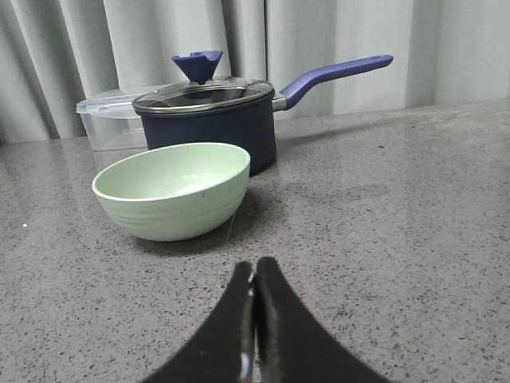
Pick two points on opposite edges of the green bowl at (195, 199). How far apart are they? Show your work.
Real size: about 11.5 cm
Edges: (103, 207), (248, 178)
Size in the image = sqrt((248 - 103)^2 + (207 - 178)^2) = 148 px
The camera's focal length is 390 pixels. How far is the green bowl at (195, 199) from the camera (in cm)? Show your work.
Depth = focal length * real size / size in the image = 390 * 11.5 / 148 = 30.3 cm
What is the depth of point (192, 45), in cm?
67.1
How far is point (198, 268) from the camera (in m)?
0.294
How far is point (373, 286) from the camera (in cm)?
25.3
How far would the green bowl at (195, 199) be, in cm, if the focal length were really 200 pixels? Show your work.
Depth = focal length * real size / size in the image = 200 * 11.5 / 148 = 15.5 cm
